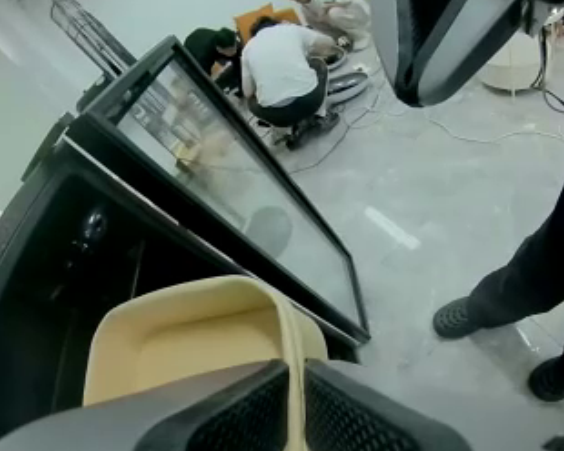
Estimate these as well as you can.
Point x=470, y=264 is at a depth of 915 mm.
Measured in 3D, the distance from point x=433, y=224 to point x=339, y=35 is 2367 mm.
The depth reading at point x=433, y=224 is 1086 mm.
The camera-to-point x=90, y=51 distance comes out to 814 mm.
